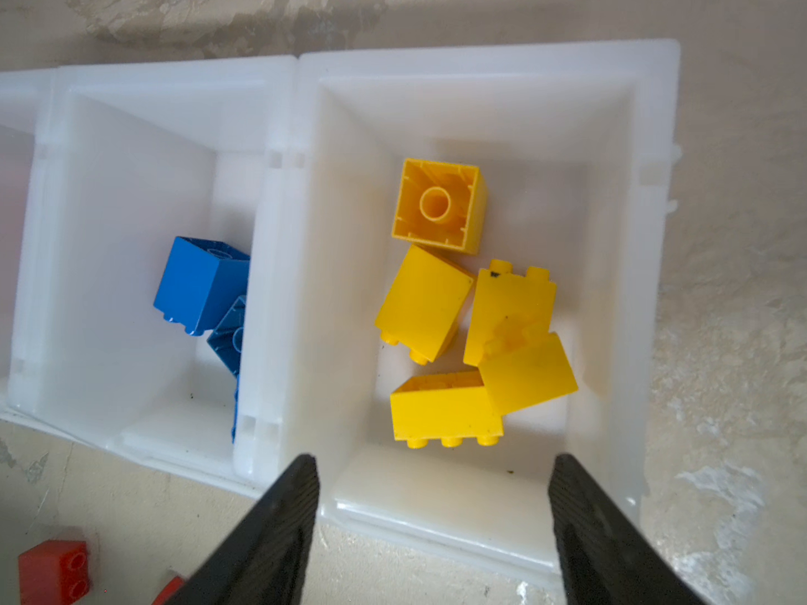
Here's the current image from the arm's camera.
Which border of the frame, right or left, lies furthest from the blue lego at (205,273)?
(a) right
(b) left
(a) right
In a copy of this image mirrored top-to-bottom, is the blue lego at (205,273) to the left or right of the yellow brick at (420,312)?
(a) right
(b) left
(b) left
